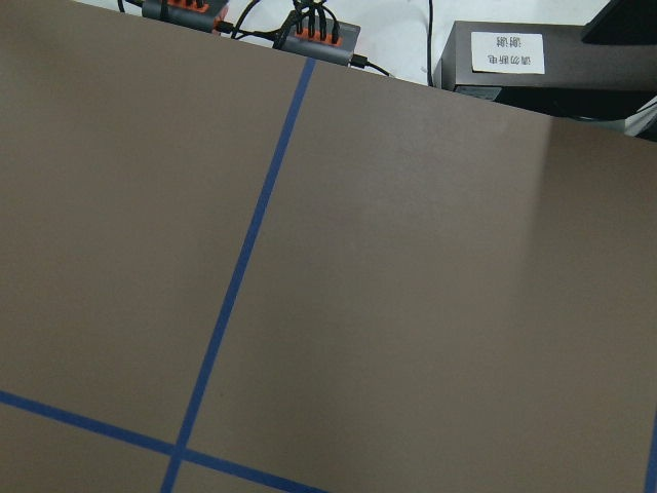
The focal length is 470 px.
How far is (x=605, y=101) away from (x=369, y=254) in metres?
0.334

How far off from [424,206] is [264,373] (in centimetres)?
21.5

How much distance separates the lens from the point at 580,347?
42.9 cm

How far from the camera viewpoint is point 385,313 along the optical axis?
0.436 metres

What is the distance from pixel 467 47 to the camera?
0.528 meters

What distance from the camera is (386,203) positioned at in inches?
17.99

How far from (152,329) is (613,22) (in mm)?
497

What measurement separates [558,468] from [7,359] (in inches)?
19.68

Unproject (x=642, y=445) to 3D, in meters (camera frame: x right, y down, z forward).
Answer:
(0.273, 0.175, 0.412)

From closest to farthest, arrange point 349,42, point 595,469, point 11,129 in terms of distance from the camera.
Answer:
point 595,469 → point 11,129 → point 349,42

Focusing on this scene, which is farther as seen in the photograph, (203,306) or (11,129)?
(11,129)

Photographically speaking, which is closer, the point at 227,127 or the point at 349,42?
the point at 227,127

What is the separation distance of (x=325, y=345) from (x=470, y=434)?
0.148 meters

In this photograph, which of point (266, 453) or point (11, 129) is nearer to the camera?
point (266, 453)

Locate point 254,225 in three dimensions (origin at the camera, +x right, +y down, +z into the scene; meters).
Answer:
(-0.072, -0.019, 0.454)

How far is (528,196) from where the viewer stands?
0.457m

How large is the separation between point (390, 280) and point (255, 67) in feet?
0.844

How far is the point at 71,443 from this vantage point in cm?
41.6

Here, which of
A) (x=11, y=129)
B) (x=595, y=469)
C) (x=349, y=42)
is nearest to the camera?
(x=595, y=469)

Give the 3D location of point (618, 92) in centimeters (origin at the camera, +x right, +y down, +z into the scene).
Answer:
(31.6, -16.6, 51.8)

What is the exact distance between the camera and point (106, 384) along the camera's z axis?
1.397 feet

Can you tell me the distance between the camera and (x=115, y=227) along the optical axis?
0.454 metres

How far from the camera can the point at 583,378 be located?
423mm
